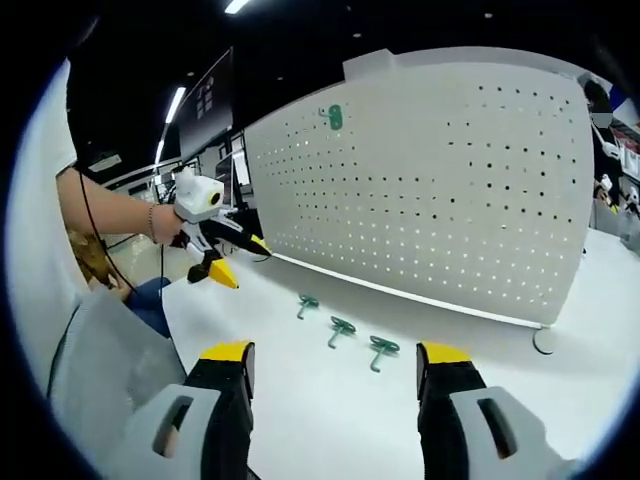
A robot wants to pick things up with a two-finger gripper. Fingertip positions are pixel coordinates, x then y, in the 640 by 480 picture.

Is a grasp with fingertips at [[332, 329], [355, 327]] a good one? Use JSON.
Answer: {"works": false, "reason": "slips"}

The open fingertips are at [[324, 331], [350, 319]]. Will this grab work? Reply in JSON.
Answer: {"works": true}

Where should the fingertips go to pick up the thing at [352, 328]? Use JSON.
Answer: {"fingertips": [[326, 334], [353, 322]]}

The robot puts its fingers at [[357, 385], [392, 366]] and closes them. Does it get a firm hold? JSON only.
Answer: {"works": false, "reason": "misses"}

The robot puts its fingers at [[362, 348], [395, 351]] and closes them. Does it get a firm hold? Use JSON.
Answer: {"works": false, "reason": "finger_hits_object"}

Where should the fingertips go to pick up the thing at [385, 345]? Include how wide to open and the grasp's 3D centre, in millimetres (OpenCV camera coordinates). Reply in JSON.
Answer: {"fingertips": [[367, 360], [399, 343]], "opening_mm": 52, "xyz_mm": [69, 140, 249]}

